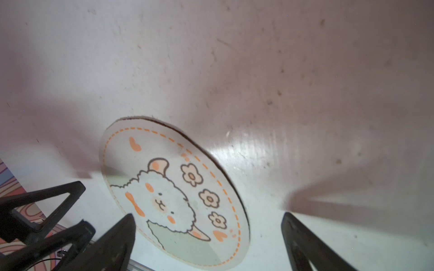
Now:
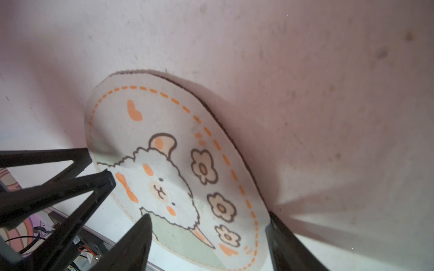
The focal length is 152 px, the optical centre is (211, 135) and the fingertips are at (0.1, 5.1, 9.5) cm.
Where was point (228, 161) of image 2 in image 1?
[206, 166]
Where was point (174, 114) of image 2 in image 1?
[164, 143]
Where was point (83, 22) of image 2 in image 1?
[95, 89]
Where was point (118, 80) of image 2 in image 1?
[121, 123]
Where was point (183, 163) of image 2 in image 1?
[176, 176]
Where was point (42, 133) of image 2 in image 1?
[66, 165]
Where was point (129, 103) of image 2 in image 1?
[131, 139]
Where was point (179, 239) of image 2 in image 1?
[180, 245]
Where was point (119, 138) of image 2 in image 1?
[125, 165]
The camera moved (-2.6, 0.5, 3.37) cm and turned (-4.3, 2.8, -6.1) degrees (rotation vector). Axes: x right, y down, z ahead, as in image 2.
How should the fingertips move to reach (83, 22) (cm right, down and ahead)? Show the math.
Same point in image 1: (95, 89)
Lens distortion: small, but non-square pixels can throw off triangulation
Depth by eye ≈ 9.5 cm
Right of the camera ≈ -8.0 cm
Down from the camera ≈ -6.5 cm
From the fingertips = (right, down, depth) − fingertips = (-8.0, -6.5, 9.5) − (0.1, 5.1, 9.5) = (-8.1, -11.6, 0.0) cm
Between the fingers? no
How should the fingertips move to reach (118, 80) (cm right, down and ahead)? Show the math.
Same point in image 1: (121, 123)
Lens distortion: small, but non-square pixels can throw off triangulation
Depth by eye ≈ 10.1 cm
Right of the camera ≈ -6.2 cm
Down from the camera ≈ -3.4 cm
From the fingertips = (right, down, depth) − fingertips = (-6.2, -3.4, 10.1) − (0.1, 5.1, 9.5) = (-6.3, -8.5, 0.6) cm
Between the fingers? no
